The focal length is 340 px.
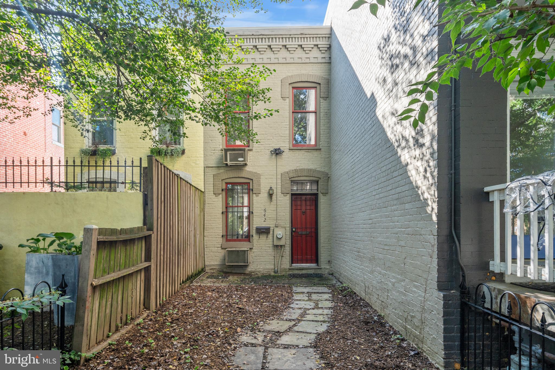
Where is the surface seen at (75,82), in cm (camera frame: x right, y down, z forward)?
(-365, -186, 618)

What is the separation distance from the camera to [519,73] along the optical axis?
2.30m

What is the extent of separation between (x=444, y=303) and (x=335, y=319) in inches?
90.9

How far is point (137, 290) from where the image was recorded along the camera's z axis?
4984 millimetres

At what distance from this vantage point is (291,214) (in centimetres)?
1040

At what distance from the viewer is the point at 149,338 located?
422 cm

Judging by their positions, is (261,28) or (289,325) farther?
(261,28)

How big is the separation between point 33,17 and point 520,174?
7730 millimetres

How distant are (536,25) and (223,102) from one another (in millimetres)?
6144

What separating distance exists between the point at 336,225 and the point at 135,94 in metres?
5.92

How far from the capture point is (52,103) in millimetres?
11969

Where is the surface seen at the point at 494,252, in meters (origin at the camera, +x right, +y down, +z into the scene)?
(2.22, 0.69, 3.50)

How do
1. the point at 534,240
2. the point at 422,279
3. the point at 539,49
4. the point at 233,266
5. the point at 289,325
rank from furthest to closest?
the point at 233,266
the point at 289,325
the point at 422,279
the point at 534,240
the point at 539,49

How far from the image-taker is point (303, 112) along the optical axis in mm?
10469

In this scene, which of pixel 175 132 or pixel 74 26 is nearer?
pixel 74 26

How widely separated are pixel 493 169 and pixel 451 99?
86cm

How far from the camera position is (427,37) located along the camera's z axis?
12.9ft

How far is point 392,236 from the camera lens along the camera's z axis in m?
5.02

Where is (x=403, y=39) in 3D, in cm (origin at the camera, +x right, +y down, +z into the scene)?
(172, -199, 467)

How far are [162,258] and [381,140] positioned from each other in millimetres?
4196

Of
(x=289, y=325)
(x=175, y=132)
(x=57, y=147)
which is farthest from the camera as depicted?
(x=57, y=147)

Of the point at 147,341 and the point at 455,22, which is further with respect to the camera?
the point at 147,341

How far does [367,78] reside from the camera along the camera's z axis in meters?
6.37
